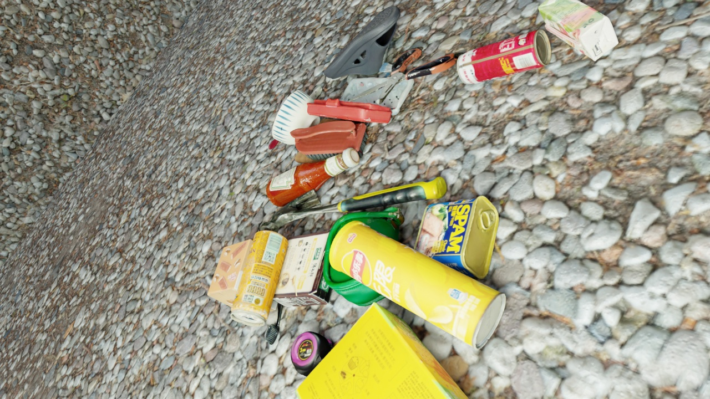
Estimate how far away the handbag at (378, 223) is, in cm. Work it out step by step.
Edges: (363, 211), (363, 306)
Actual span across the view ≈ 13.8 cm
Span in pixels = 306 - 211 = 95 px
Focal length ≈ 510 px
Distance = focal length * actual span / span in pixels = 510 * 13.8 / 95 = 74.1 cm
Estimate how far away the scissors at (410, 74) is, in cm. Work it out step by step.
Edges: (354, 99), (461, 53)
Actual span across the view ≈ 21.2 cm
Span in pixels = sqrt((461 - 354)^2 + (99 - 53)^2) = 116 px
Distance = focal length * actual span / span in pixels = 510 * 21.2 / 116 = 93.2 cm
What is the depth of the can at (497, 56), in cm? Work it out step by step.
Edges: (457, 72), (550, 45)
Actual span across the view ≈ 14.9 cm
Span in pixels = sqrt((550 - 457)^2 + (72 - 45)^2) = 97 px
Distance = focal length * actual span / span in pixels = 510 * 14.9 / 97 = 78.3 cm
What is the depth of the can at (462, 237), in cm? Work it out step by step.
Edges: (416, 237), (495, 237)
Actual span across the view ≈ 10.2 cm
Span in pixels = 495 - 416 = 79 px
Distance = focal length * actual span / span in pixels = 510 * 10.2 / 79 = 65.8 cm
